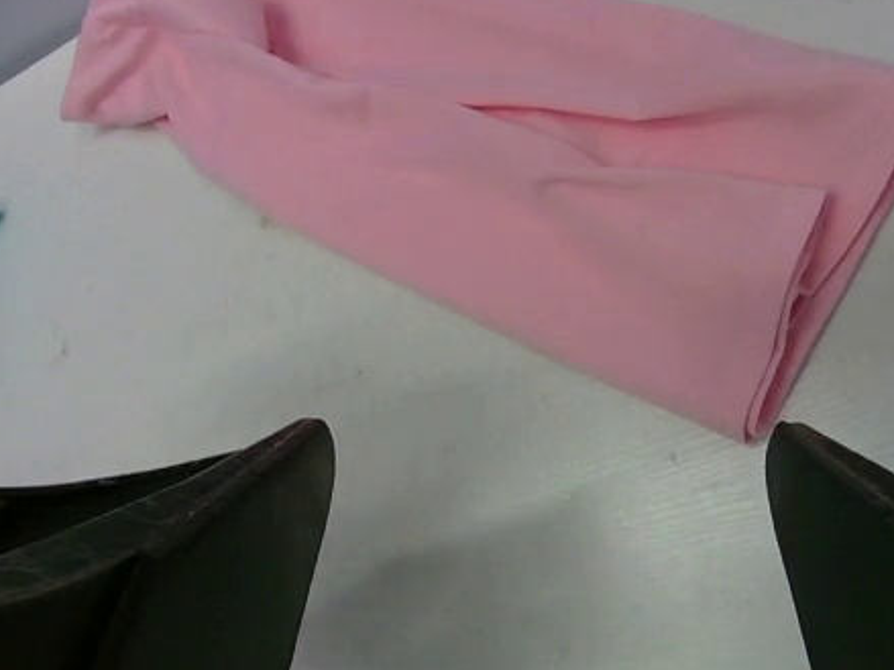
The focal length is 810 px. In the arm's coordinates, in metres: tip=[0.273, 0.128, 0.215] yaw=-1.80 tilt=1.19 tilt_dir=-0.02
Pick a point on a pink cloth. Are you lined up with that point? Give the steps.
Pink cloth: pixel (646, 188)
Where the gripper would land, going straight down: (771, 496)
Offset right in the image ≈ -0.052 m
Offset up in the image ≈ 0.151 m
Image right, in the arm's axes = (cos(yaw), sin(yaw)) = (cos(-1.80), sin(-1.80)) = (-0.227, -0.974)
Image up, in the arm's axes = (-sin(yaw), cos(yaw)) = (0.974, -0.227)
Move = offset right * image right + offset up * image up = -0.052 * (-0.227, -0.974) + 0.151 * (0.974, -0.227) = (0.159, 0.016) m
Goal = tip + move = (0.273, 0.128) + (0.159, 0.016) = (0.432, 0.144) m
Distance to move = sqrt(0.159^2 + 0.016^2) = 0.160 m
Lined up (within 0.02 m)? 0.160 >= 0.02, so no
